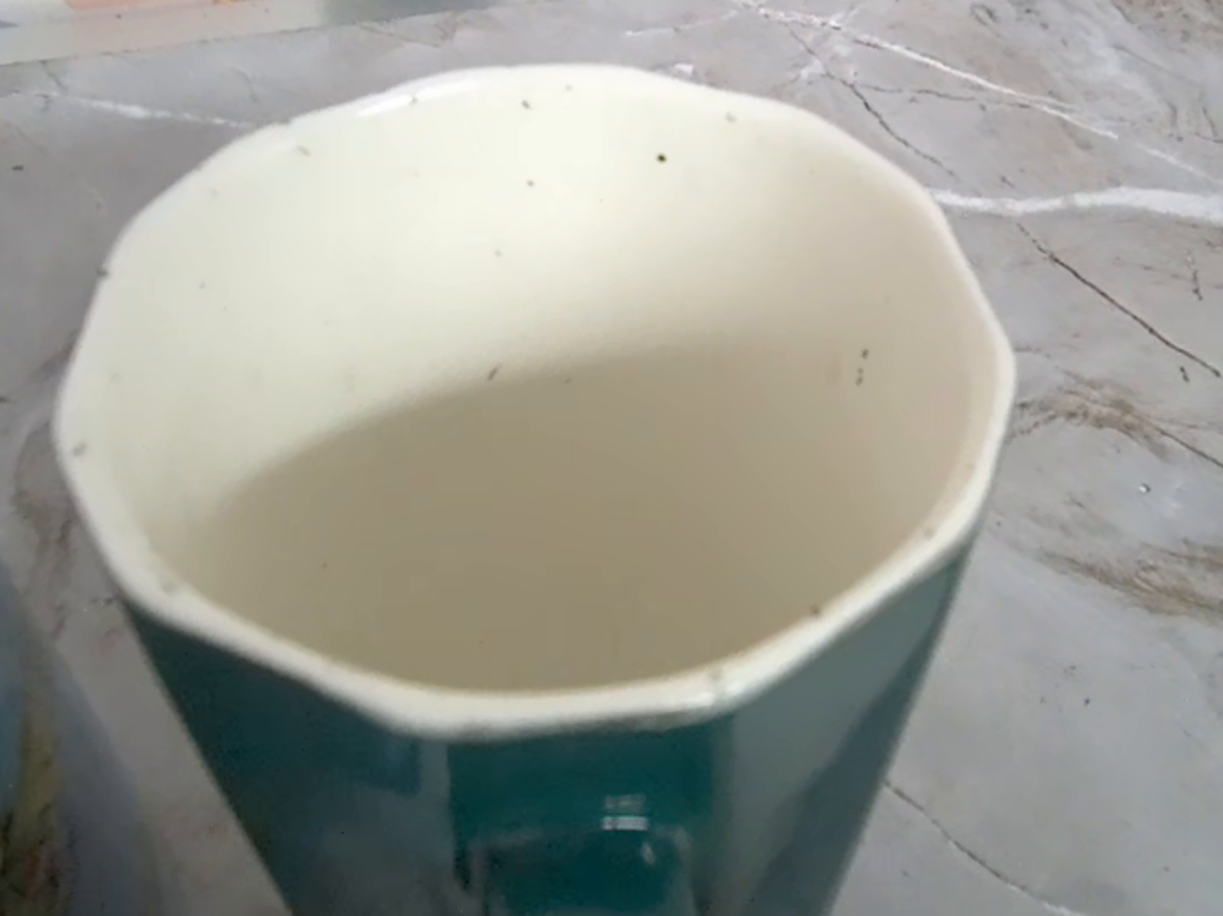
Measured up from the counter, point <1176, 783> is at 0.0 inches.
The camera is 8.1 inches above the counter.
